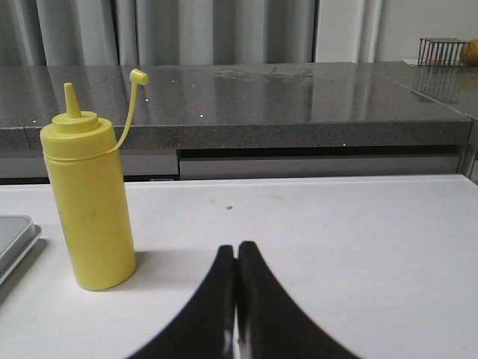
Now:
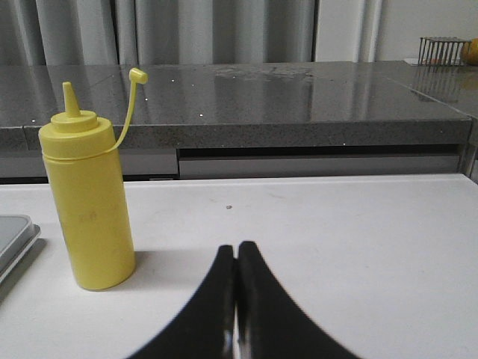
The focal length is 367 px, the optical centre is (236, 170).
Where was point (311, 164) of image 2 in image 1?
[311, 164]
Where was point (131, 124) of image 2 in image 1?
[131, 125]
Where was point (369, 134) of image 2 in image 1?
[369, 134]
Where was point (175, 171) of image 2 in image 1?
[176, 172]
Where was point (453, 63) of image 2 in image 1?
[453, 63]
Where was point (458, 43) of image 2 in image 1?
[457, 43]
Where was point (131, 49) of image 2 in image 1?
[131, 50]
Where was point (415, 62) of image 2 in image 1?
[415, 63]
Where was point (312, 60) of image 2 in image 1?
[312, 61]
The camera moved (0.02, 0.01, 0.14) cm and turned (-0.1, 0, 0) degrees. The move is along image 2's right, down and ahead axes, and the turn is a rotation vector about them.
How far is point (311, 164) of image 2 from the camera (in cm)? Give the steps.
Match in image 1: (311, 164)
Lens distortion: small
Without the rotation = (311, 164) rotated by (0.1, 0, 0) degrees = (311, 163)
Shift in y = 163 − 164 = -1 px, too small to triangulate
Depth ≈ 60.3 cm
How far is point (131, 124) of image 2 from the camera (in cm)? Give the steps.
Match in image 1: (131, 125)
Lens distortion: small
Without the rotation = (131, 125) rotated by (0.1, 0, 0) degrees = (131, 124)
Shift in x = 131 − 131 = 0 px, too small to triangulate
Depth ≈ 56.4 cm
